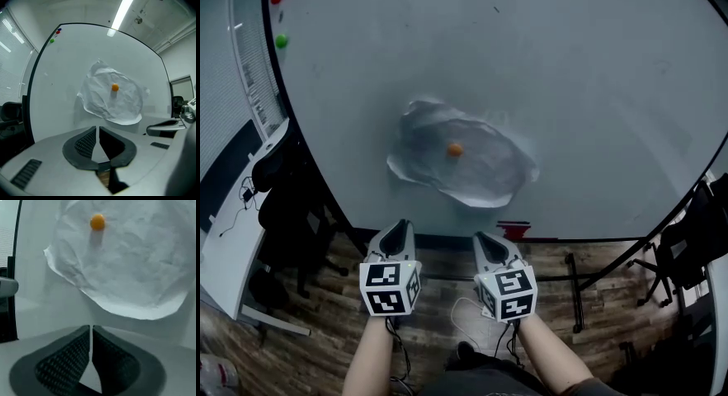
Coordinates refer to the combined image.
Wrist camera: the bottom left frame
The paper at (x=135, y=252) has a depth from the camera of 17.4 centimetres.
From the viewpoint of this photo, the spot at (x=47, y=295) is 30.4 centimetres away.
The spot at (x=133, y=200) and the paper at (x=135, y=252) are 8.7 centimetres apart.
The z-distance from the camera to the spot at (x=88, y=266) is 22.5 centimetres.
